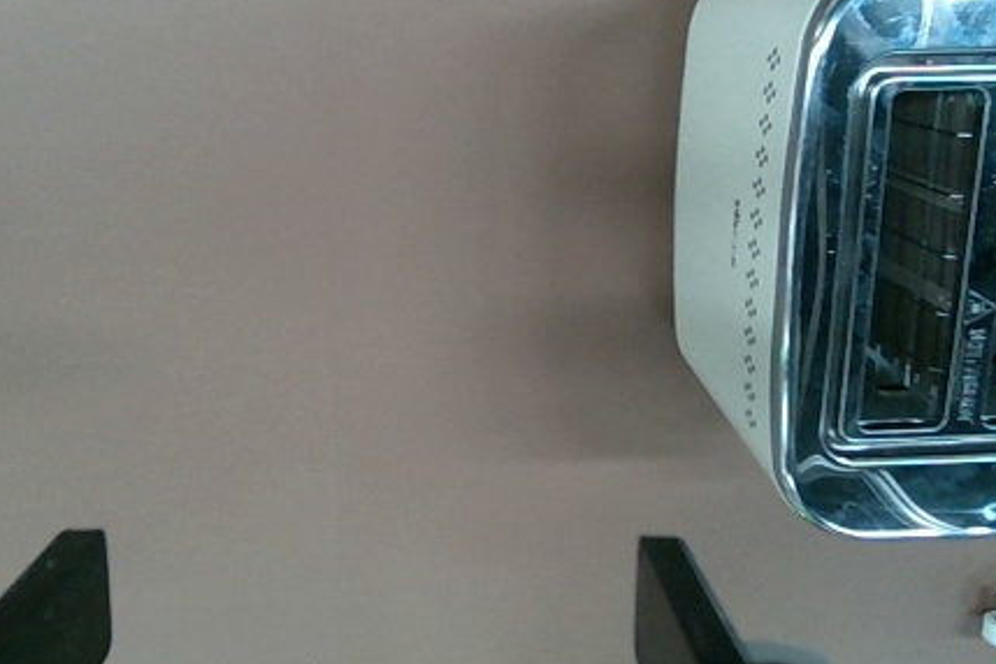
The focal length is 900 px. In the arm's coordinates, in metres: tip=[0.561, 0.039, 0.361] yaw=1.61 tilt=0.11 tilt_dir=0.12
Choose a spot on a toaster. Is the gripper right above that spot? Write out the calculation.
Toaster: at (927, 131)
Going straight down, the gripper lands at: (408, 189)
Error right in the image ~ 0.209 m
Error up in the image ~ 0.051 m
Image right, in the arm's axes = (cos(yaw), sin(yaw)) = (cos(1.61), sin(1.61)) = (-0.039, 0.999)
Image up, in the arm's axes = (-sin(yaw), cos(yaw)) = (-0.999, -0.039)
Move = error right * image right + error up * image up = 0.209 * (-0.039, 0.999) + 0.051 * (-0.999, -0.039) = (-0.059, 0.207) m
Target = tip + move = (0.561, 0.039) + (-0.059, 0.207) = (0.502, 0.246) m
Length of the move = sqrt((-0.059)**2 + 0.207**2) = 0.215 m
Lined up (within 0.02 m)? 0.215 >= 0.02, so no
